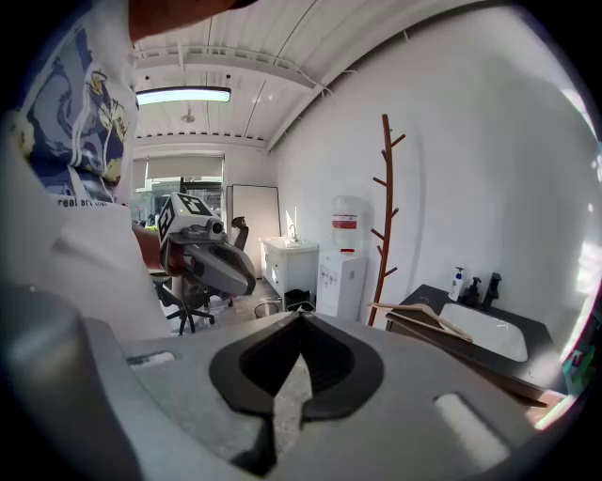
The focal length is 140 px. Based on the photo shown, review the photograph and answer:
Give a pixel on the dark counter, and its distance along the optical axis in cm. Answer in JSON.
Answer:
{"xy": [428, 295], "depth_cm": 57.5}

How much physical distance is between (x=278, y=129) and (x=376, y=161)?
2.17 metres

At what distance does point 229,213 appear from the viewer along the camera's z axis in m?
2.51

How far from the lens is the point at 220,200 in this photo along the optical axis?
112.13 inches

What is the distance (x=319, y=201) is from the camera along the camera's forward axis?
1618mm

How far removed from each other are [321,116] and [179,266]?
2071 millimetres

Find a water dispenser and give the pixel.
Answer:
[343, 277]

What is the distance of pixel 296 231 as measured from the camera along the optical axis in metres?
2.16

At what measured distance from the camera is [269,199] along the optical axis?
2701mm

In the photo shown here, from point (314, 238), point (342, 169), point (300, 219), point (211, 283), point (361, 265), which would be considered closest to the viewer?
point (211, 283)

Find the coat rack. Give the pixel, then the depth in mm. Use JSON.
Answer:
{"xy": [388, 217], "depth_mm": 653}

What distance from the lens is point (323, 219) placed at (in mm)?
1581

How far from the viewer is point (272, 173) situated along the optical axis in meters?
2.97

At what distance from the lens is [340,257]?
1019mm

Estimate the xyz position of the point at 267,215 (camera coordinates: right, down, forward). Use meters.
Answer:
(-0.673, -0.485, 2.680)

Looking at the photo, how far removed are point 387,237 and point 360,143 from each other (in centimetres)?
89.5

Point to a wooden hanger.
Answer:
(424,316)

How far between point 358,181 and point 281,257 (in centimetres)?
107.9

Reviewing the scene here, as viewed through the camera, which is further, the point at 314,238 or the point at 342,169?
the point at 314,238

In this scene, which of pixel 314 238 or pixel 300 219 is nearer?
pixel 314 238

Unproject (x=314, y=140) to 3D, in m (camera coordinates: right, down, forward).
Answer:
(0.156, -1.278, 1.587)
